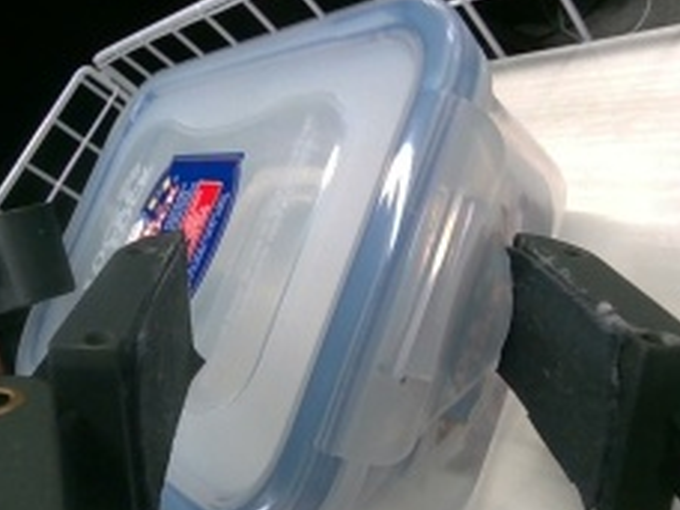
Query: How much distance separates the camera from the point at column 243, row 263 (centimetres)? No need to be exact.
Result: I'd say 14 cm.
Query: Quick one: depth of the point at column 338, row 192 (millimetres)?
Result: Estimated at 111 mm.
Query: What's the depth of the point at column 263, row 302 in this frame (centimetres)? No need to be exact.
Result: Estimated at 12 cm.
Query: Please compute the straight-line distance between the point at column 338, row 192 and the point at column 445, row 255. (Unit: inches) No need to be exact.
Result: Somewhere around 1 in.
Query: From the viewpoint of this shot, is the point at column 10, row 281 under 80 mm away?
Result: No
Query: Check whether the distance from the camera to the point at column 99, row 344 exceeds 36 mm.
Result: Yes
